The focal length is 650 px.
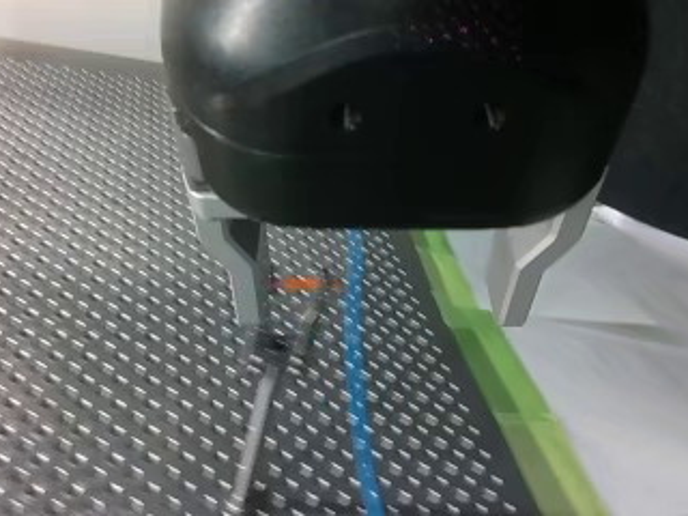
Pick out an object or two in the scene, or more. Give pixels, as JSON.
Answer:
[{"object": "blue cable", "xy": [357, 377]}]

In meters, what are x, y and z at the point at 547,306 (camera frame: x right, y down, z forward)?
(0.193, 0.046, 0.626)

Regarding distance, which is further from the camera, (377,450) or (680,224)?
(680,224)

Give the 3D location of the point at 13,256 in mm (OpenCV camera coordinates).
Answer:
(-248, -1, 489)

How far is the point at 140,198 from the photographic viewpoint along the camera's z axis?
0.592 metres

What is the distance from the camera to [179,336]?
463 millimetres

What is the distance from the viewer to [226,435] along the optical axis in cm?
40.3

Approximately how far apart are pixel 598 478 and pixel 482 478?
0.300ft

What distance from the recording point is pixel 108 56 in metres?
0.824

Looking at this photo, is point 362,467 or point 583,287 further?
point 583,287

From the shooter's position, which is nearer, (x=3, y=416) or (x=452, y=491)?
(x=3, y=416)

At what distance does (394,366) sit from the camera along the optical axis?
49.5cm

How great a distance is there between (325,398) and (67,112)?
441mm

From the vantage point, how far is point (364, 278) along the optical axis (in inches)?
22.81

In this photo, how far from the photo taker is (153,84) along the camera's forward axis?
2.610 ft

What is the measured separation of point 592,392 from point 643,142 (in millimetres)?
437

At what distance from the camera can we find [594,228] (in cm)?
83.1

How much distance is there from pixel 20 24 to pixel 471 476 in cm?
77.7
